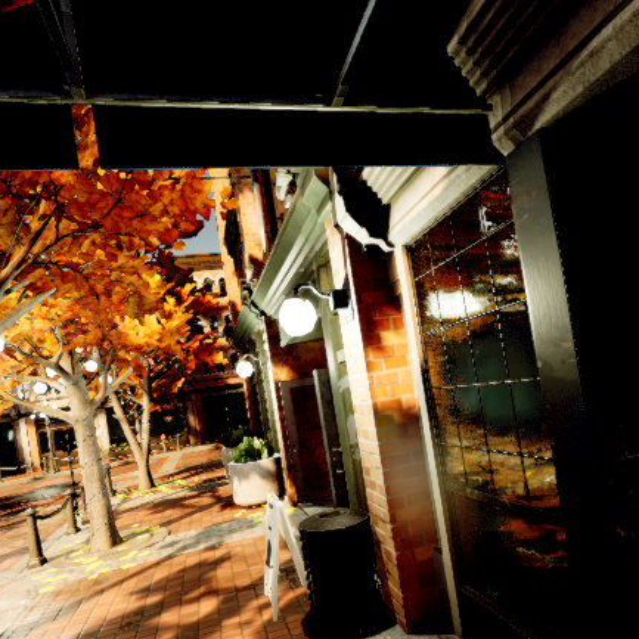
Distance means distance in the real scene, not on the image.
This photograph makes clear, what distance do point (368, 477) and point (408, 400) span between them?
2.58 ft

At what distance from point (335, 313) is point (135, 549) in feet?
16.9

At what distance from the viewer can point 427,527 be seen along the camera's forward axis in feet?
11.7

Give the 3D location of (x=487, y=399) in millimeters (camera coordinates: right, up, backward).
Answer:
(1025, -490, -2770)

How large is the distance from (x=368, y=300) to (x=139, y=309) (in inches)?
212

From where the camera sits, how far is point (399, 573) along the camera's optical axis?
136 inches

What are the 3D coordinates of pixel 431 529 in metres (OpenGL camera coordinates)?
(0.91, -1.69, -3.58)

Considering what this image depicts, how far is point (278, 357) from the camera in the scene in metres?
8.60

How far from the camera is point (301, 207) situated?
4730mm

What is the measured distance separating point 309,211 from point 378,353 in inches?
66.0

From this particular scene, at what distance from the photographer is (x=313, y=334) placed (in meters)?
7.62

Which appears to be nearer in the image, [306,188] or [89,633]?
[306,188]

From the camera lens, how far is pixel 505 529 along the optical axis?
2.72 metres

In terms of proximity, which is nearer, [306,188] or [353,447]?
[306,188]

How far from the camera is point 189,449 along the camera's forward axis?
25.2m

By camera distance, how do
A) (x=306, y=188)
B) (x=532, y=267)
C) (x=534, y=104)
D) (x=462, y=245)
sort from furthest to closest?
(x=306, y=188) > (x=462, y=245) > (x=532, y=267) > (x=534, y=104)

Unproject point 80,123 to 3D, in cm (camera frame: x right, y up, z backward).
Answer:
(-122, 99, -265)

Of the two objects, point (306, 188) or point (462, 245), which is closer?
point (462, 245)

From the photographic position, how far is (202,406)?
30.2m

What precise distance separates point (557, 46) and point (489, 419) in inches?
73.4

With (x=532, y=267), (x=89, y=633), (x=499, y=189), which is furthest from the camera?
(x=89, y=633)

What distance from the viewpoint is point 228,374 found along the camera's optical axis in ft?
96.5

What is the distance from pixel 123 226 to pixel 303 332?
1463 mm
